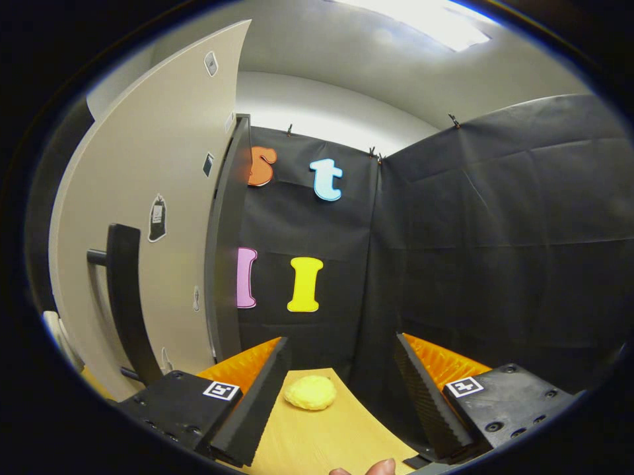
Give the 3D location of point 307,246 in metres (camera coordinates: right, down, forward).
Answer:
(-0.051, 0.053, 1.105)

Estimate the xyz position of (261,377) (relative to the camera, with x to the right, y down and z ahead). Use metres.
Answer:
(-0.031, 0.080, 0.083)

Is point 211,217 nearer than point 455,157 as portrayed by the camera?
Yes

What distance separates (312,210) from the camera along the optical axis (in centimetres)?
112.3

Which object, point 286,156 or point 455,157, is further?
point 286,156

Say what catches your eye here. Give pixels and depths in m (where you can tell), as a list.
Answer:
- yellow coaster (311, 391): 0.526 m
- table (326, 442)
- open door (168, 165)

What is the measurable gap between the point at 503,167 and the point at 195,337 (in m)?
0.962

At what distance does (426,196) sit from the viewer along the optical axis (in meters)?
0.830

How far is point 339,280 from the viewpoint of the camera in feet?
3.810

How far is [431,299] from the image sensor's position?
0.723m

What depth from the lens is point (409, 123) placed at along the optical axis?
152.0 centimetres

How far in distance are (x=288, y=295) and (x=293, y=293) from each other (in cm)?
2.8

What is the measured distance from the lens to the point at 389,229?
1.073 meters

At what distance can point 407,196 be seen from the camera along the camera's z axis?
3.158 feet

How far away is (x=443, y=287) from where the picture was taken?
0.676m

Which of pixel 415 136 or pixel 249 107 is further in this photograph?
pixel 415 136

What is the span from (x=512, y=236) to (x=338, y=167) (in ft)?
3.313

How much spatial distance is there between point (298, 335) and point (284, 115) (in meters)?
1.458
